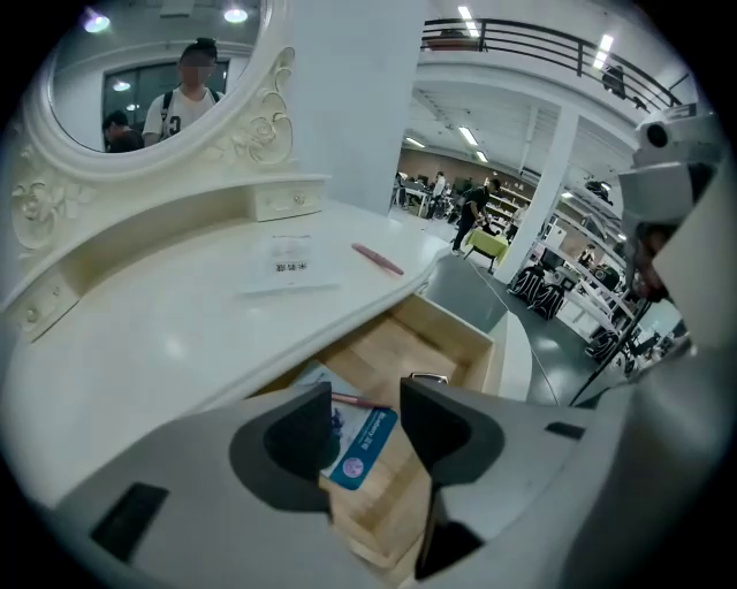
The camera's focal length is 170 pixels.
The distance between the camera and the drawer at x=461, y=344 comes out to 28.0 centimeters.
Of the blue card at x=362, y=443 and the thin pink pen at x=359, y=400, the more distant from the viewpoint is the thin pink pen.
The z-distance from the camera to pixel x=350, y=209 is 46.6 centimeters.
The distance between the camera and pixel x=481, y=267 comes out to 236.8 centimeters.
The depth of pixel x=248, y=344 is 11.6 centimeters.
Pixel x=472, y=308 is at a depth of 146.5 centimeters.
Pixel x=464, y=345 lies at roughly 27.6 centimeters from the camera.
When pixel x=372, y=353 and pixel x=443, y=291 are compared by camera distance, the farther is pixel x=443, y=291.
